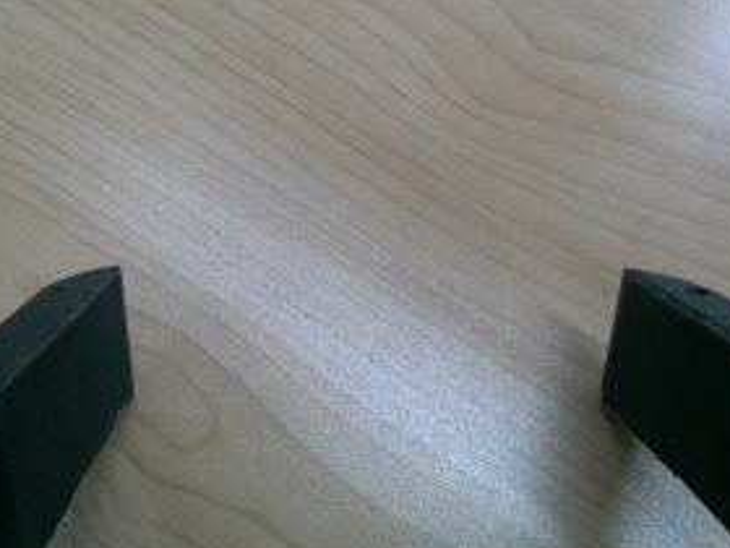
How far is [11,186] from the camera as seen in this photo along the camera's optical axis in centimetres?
11.5

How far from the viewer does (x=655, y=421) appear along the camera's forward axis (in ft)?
0.272

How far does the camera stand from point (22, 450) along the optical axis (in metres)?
0.058

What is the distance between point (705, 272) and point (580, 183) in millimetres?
29

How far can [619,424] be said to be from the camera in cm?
10.3

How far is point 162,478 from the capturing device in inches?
3.63

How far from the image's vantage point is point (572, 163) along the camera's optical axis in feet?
0.418

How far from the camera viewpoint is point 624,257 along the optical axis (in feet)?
0.386

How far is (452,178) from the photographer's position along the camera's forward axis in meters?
0.123

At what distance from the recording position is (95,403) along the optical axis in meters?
0.075

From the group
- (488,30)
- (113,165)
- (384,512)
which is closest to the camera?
(384,512)

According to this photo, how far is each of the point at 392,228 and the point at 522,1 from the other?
0.079m

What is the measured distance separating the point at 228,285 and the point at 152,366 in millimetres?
21

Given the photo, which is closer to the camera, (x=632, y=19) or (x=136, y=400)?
(x=136, y=400)

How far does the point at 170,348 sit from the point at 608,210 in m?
0.093

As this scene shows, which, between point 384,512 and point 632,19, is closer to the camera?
point 384,512

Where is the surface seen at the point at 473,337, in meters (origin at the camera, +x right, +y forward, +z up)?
(0.020, 0.108, -0.012)

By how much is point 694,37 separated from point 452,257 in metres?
0.093

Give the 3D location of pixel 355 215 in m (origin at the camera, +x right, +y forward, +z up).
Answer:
(-0.002, 0.117, 0.012)

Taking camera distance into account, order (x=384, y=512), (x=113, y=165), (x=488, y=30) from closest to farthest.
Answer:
(x=384, y=512) → (x=113, y=165) → (x=488, y=30)

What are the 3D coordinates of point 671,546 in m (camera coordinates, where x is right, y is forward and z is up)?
(0.048, 0.094, -0.043)

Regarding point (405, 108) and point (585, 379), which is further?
point (405, 108)

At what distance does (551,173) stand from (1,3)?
14.5 cm
